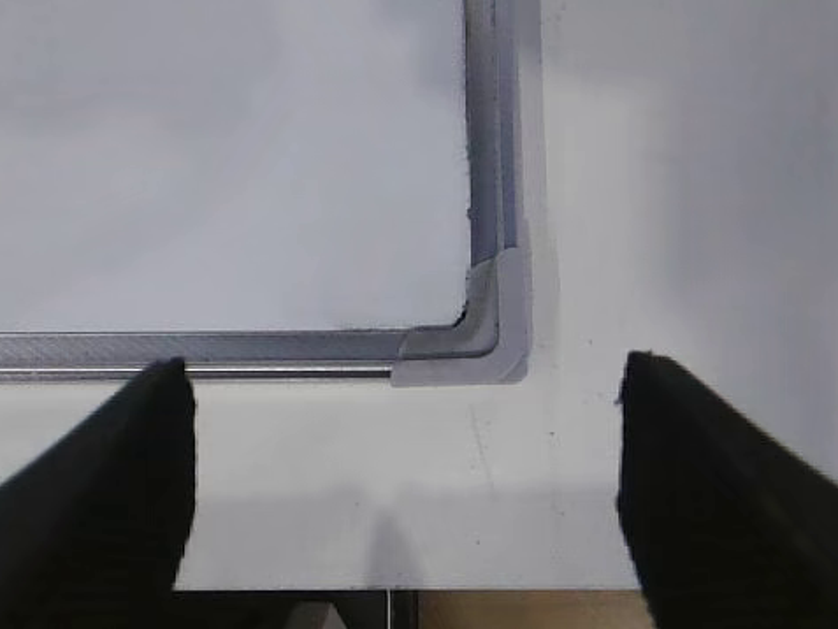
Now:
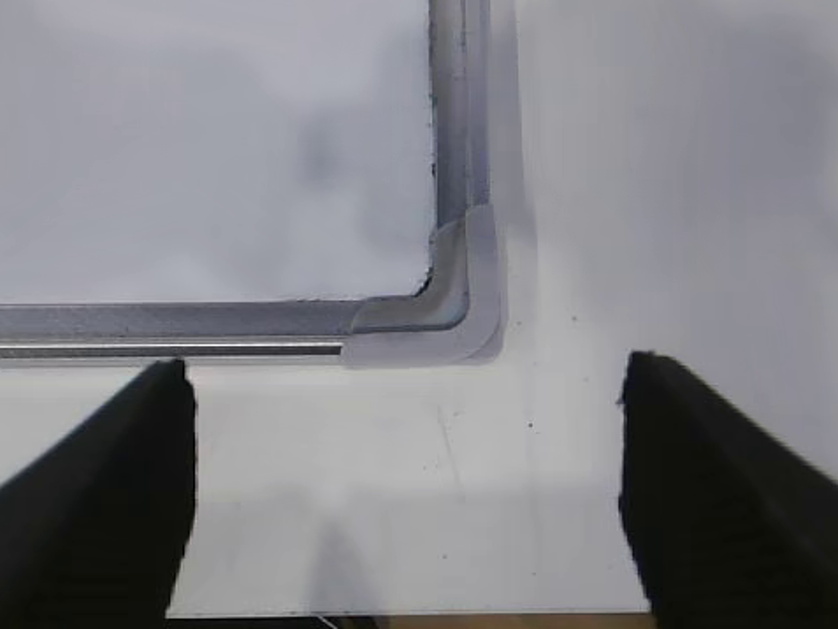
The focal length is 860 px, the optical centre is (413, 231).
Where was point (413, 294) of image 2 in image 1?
[452, 324]
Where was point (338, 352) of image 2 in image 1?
[388, 375]
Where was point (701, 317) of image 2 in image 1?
[702, 341]
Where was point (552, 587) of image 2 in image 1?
[569, 570]
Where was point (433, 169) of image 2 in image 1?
[468, 214]
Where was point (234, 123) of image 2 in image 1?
[296, 172]
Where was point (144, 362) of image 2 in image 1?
[227, 382]
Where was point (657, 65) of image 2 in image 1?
[668, 114]
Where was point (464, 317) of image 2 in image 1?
[497, 344]
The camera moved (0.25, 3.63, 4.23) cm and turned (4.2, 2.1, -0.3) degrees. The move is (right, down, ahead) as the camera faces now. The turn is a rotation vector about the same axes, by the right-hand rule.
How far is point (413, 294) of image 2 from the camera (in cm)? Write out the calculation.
Match in image 1: (452, 324)
Lens distortion: small
With the camera's turn undone = (452, 324) rotated by (-4.2, -2.1, 0.3) degrees = (420, 388)
Shift in y = 388 - 294 = 94 px
Pixels from centre = 388 - 231 = 157 px
Depth = (focal length * move down - pixels from centre * move ahead) / shift = (860 * 3.63 - 157 * 4.23) / 94 = (3121.8 - 664.11) / 94 = 2457.69 / 94 = 26.1 cm
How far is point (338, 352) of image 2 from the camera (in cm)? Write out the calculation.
Match in image 1: (388, 375)
Lens distortion: small
With the camera's turn undone = (388, 375) rotated by (-4.2, -2.1, 0.3) degrees = (355, 441)
Shift in y = 441 - 352 = 89 px
Pixels from centre = 441 - 231 = 210 px
Depth = (focal length * move down - pixels from centre * move ahead) / shift = (860 * 3.63 - 210 * 4.23) / 89 = (3121.8 - 888.3) / 89 = 2233.5 / 89 = 25.1 cm
